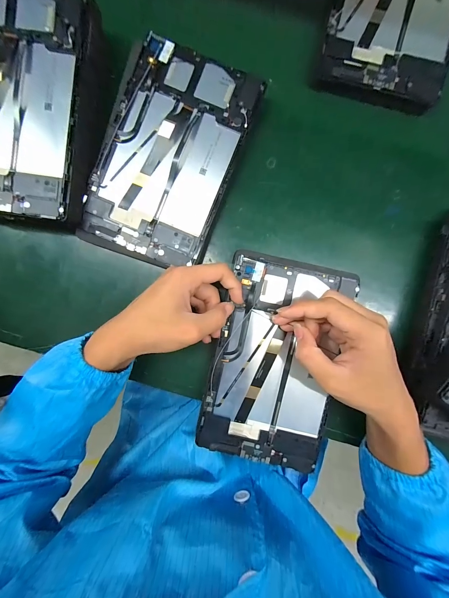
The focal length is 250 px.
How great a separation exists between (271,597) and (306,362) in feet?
0.62

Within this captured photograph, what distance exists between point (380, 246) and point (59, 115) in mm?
404

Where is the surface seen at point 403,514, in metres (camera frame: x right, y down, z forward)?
(0.189, 0.227, 0.264)

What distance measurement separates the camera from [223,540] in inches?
9.31

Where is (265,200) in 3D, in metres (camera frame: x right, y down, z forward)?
(0.054, -0.128, 0.325)

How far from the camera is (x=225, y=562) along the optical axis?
220 millimetres

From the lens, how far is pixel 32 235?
32.6 centimetres

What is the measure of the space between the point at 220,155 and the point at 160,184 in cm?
8.0

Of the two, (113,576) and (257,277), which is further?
(257,277)

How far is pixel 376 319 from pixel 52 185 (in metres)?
0.36

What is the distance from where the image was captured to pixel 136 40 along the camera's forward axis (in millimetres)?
302

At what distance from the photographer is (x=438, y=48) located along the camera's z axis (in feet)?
0.97

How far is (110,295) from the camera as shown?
336mm

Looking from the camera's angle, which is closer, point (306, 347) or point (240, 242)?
point (306, 347)

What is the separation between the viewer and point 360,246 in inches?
12.90

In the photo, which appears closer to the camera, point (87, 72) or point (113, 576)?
point (113, 576)

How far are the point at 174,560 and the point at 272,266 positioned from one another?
11.78 inches

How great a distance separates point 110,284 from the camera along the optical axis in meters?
0.34

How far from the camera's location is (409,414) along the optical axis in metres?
0.25

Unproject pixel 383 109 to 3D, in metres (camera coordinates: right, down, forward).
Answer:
(0.195, -0.232, 0.307)

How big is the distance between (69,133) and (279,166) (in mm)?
243
